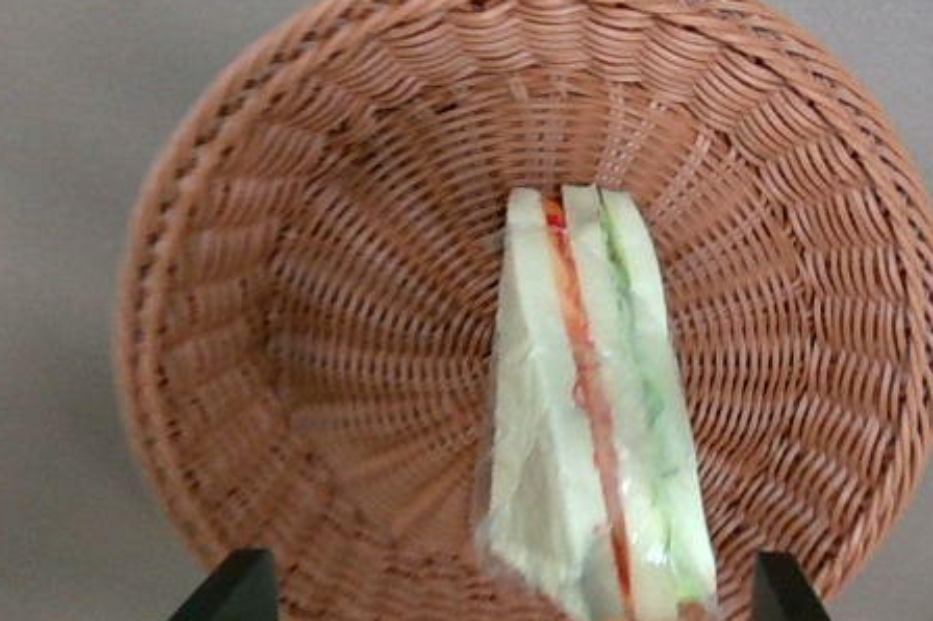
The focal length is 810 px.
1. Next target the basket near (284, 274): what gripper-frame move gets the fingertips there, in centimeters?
Move the gripper 10.3 centimeters to the left, 3.8 centimeters up and 16.2 centimeters forward.
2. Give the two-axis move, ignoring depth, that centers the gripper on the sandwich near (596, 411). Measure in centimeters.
Move the gripper 1.8 centimeters to the right and 0.6 centimeters up.
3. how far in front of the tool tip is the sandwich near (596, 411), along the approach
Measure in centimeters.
Still 8.5 centimeters.
